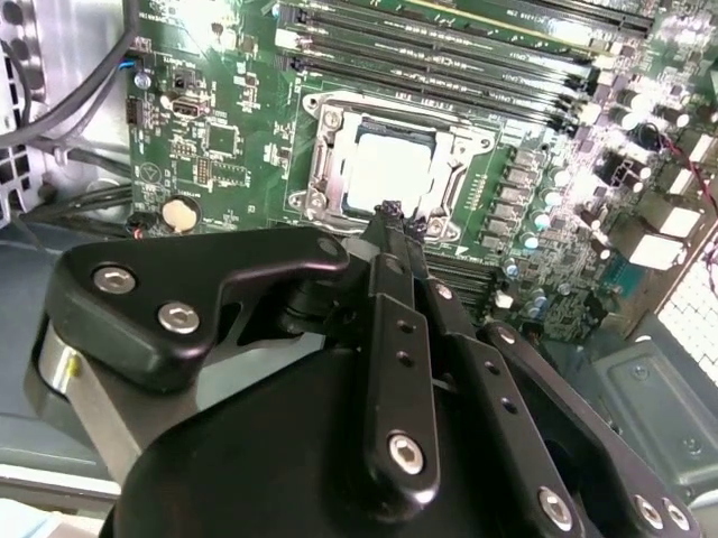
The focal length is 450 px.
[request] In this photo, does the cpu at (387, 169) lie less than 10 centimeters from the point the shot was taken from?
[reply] no
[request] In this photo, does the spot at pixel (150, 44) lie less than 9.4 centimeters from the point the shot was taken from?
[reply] no
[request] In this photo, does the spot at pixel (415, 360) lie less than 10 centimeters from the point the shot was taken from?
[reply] yes
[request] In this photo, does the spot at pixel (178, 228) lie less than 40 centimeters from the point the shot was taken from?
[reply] yes
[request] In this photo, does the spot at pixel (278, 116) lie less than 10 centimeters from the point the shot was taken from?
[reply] no
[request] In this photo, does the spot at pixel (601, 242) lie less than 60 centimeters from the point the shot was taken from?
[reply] yes
